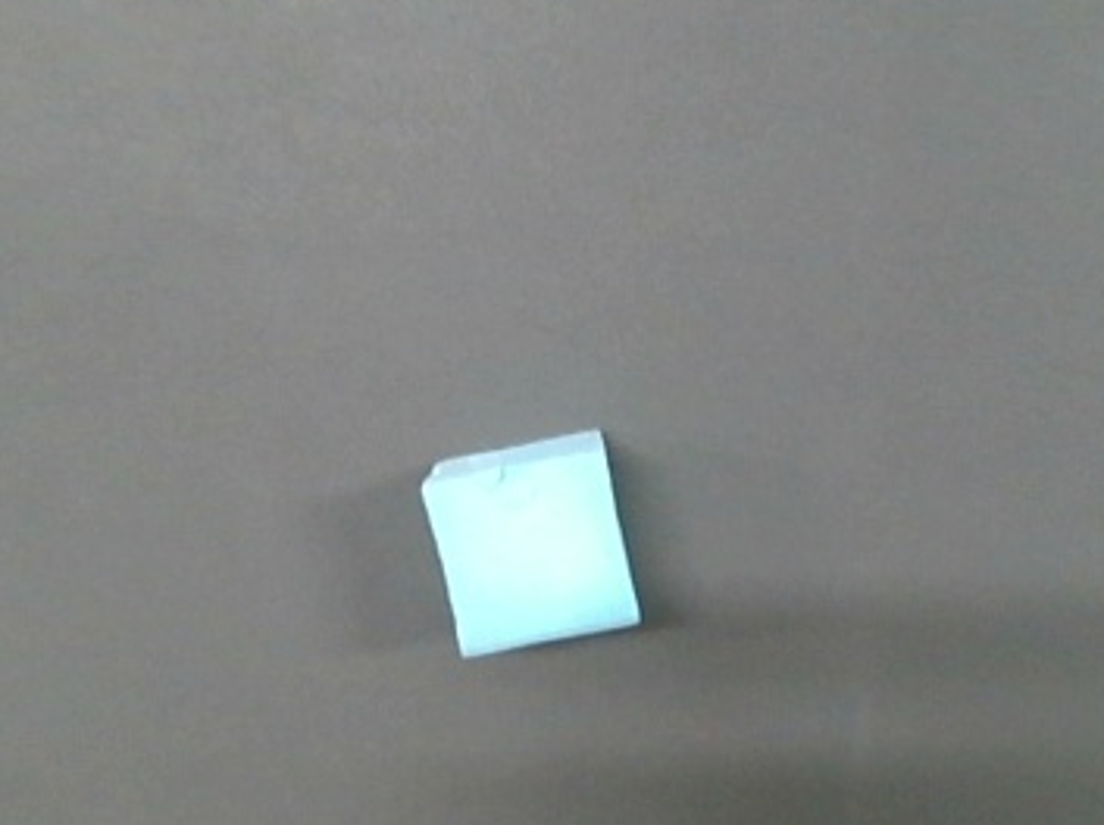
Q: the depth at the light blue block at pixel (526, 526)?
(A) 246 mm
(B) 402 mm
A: B
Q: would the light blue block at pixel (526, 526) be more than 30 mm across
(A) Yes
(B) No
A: A
